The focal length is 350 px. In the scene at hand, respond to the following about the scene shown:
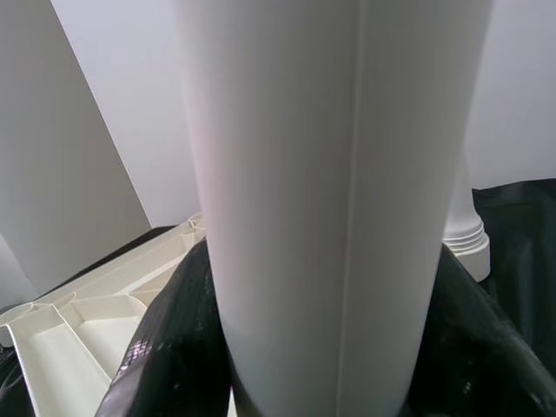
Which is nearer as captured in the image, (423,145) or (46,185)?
(423,145)

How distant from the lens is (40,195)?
0.811 m

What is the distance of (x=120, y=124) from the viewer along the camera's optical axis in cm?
81.5

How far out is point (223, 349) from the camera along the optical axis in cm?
6.1

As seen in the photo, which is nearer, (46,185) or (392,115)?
(392,115)

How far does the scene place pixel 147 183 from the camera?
0.845 metres

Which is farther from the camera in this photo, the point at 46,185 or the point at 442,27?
the point at 46,185

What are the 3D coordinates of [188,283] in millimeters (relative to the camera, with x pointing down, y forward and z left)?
(14, 63, 16)

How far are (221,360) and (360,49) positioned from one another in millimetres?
54

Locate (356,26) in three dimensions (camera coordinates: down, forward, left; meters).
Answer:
(-0.023, 0.046, -0.010)

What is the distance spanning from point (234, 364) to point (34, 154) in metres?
0.933

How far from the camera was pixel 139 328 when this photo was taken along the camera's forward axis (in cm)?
6.0

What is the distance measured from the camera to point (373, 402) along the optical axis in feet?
0.190

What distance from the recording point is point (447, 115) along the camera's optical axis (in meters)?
0.054

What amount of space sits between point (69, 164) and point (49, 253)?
0.216 m

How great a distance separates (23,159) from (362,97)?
3.125 feet

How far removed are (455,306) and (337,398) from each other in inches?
0.96

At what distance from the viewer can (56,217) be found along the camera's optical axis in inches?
32.60

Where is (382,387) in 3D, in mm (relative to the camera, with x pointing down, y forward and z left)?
(30, 57, -17)

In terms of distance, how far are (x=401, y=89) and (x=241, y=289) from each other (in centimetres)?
3.8

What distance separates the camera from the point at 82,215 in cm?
85.1
